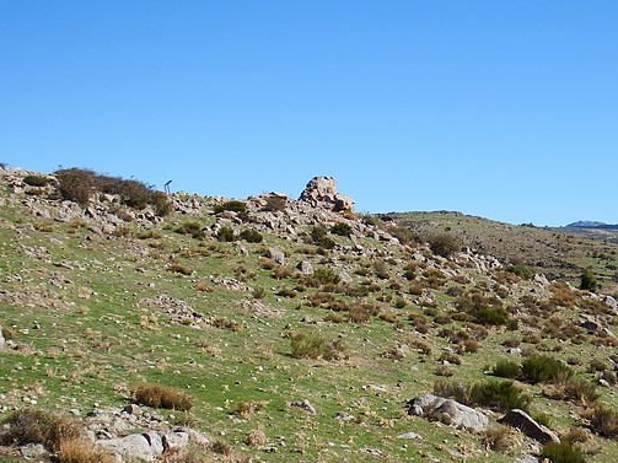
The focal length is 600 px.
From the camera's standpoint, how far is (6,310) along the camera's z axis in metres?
19.8

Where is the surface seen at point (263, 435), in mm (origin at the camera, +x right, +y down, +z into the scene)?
(-1090, 4900, 13988)

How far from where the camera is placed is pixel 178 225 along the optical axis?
41552mm

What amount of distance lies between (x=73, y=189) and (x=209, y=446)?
30.9 metres

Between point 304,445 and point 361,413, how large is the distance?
373 cm

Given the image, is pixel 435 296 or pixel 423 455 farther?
pixel 435 296

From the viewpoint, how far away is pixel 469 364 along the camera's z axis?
87.1ft

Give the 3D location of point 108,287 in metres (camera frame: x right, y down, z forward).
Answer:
(-8.74, 2.50, 25.90)

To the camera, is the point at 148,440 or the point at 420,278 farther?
the point at 420,278

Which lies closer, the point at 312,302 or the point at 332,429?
the point at 332,429

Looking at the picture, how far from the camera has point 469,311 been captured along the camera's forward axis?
119ft

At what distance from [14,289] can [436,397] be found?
623 inches

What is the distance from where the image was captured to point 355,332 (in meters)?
27.9

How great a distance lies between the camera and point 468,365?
26319mm

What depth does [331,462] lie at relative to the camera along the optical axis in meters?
13.5

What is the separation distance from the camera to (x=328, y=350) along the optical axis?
23.4 metres

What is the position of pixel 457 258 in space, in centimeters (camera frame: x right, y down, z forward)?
(1279, 242, 5178)

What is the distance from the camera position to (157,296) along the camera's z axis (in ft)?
85.6

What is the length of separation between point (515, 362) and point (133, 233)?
22.9m

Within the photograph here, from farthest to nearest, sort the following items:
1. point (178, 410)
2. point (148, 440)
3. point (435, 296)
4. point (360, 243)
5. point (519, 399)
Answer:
point (360, 243), point (435, 296), point (519, 399), point (178, 410), point (148, 440)

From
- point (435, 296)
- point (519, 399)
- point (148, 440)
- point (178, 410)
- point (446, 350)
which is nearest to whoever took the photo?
point (148, 440)

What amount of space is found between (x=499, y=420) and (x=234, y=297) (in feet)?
47.9

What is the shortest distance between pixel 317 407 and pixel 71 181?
30052 mm
